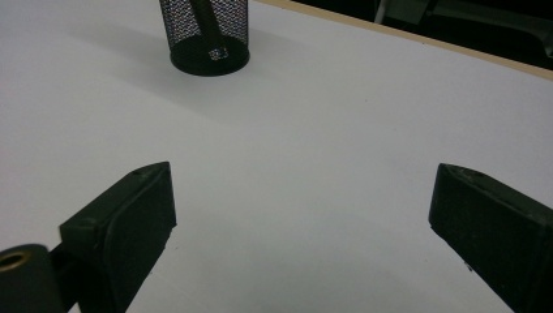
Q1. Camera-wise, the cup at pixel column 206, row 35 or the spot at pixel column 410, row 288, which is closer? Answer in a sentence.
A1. The spot at pixel column 410, row 288 is nearer the lens.

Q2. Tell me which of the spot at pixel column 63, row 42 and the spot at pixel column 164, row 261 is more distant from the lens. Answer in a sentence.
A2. The spot at pixel column 63, row 42 sits farther back.

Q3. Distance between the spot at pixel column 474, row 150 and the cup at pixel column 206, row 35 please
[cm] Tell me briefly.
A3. About 24.7 centimeters apart.

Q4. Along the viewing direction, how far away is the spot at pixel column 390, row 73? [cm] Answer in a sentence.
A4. That's 30.5 centimeters.

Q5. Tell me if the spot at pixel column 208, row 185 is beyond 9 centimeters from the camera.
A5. Yes

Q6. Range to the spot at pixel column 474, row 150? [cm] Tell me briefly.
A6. Roughly 23.0 centimeters from the viewpoint.

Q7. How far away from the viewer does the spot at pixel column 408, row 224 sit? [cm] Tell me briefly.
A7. Roughly 17.8 centimeters.

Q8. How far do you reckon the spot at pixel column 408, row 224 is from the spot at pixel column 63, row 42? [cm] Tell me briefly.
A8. Roughly 37.6 centimeters in a straight line.

